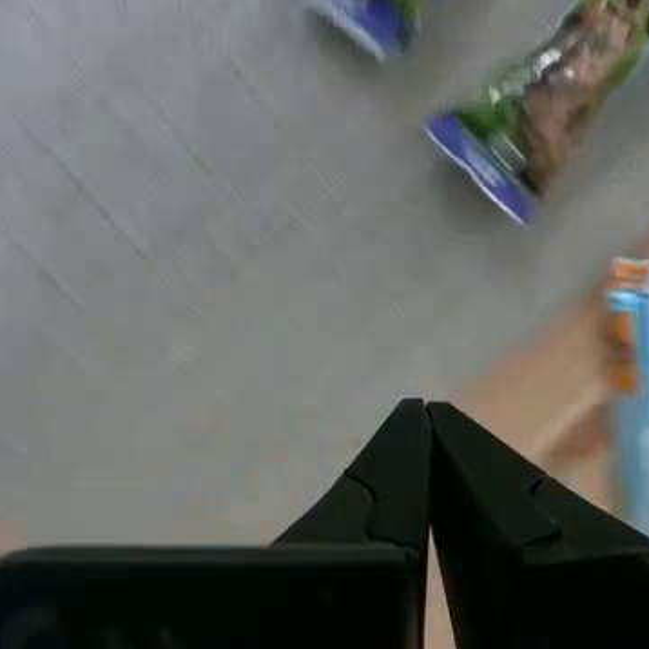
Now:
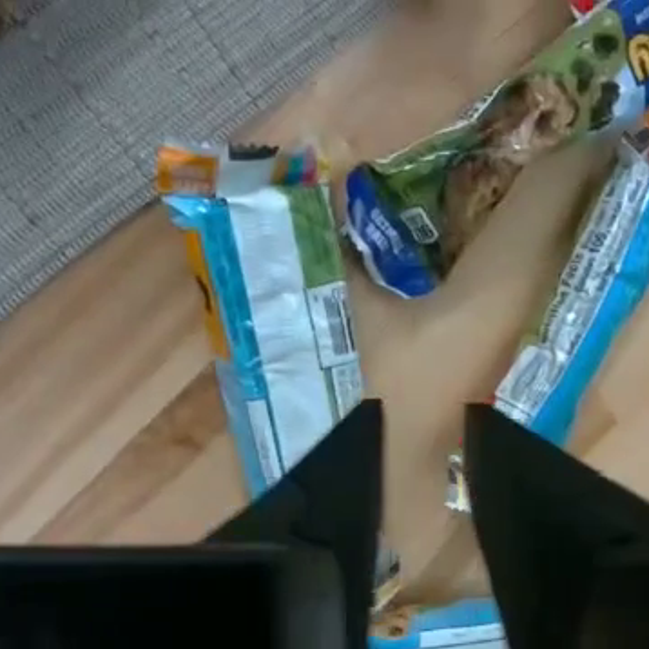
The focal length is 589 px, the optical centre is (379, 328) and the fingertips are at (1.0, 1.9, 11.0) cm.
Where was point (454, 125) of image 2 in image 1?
out of view
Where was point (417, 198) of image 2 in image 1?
out of view
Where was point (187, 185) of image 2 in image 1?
[628, 285]
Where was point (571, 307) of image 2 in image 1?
out of view
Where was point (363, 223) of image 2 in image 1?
out of view
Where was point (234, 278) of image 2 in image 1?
out of view
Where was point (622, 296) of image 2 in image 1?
out of view
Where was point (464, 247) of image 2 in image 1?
out of view
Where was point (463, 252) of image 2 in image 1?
out of view
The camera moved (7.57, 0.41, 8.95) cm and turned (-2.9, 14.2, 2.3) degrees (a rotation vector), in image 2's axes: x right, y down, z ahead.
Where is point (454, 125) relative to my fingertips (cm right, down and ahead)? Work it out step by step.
In image 1: out of view, so can't triangulate
Depth by eye ≈ 16.3 cm
Right of the camera = (x - centre x) * depth / focal length = (454 - 379) * 16.3 / 589 = 2.1 cm
Down from the camera = (y - centre y) * depth / focal length = (125 - 328) * 16.3 / 589 = -5.6 cm
Offset = (right, down, depth) - fingertips = (2.1, -5.6, 16.3) - (1.0, 1.9, 11.0) = (1.1, -7.5, 5.3) cm
If I closed now, would that point be between the fingertips? no
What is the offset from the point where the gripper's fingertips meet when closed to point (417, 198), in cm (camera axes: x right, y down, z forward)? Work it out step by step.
In image 1: out of view, so can't triangulate
Depth by eye ≈ 16.1 cm
Right of the camera = (x - centre x) * depth / focal length = (417 - 379) * 16.1 / 589 = 1.0 cm
Down from the camera = (y - centre y) * depth / focal length = (198 - 328) * 16.1 / 589 = -3.6 cm
Offset = (right, down, depth) - fingertips = (1.0, -3.6, 16.1) - (1.0, 1.9, 11.0) = (0.0, -5.5, 5.1) cm
If I closed now, would that point be between the fingertips? no
